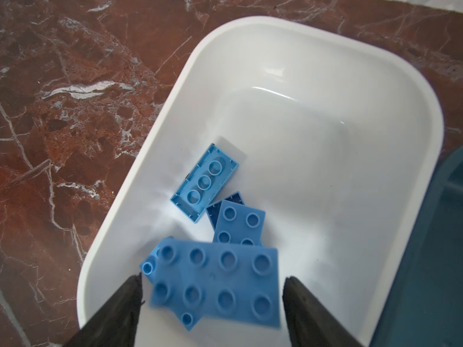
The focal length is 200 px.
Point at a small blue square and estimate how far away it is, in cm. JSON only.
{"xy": [240, 226], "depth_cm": 13.9}
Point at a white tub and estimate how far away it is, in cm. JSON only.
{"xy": [271, 27], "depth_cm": 14.2}
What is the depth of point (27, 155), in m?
0.239
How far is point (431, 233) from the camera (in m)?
0.156
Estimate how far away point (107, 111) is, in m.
0.230
